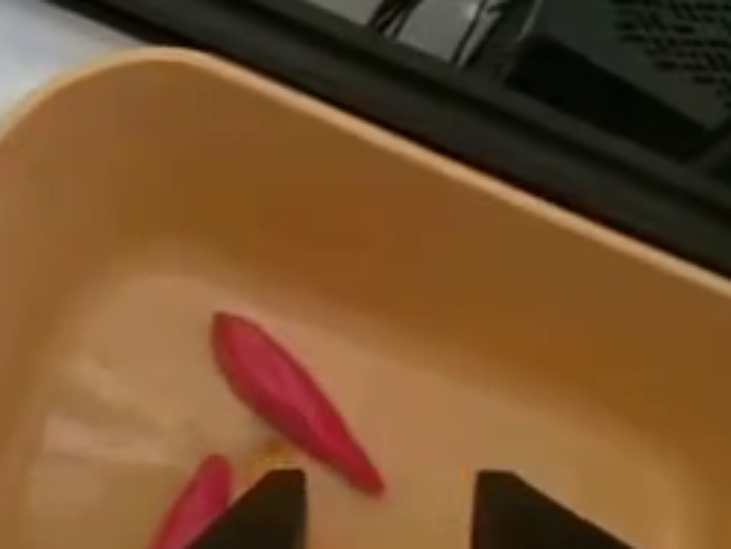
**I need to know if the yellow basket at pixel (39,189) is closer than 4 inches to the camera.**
Nope.

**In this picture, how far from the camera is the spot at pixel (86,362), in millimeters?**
230 millimeters.

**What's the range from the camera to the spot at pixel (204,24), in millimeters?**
251 millimeters.

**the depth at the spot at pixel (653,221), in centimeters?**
27.3 centimeters.

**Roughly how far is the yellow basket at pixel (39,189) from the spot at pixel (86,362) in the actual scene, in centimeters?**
6.4 centimeters.

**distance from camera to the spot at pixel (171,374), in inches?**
9.2 inches.

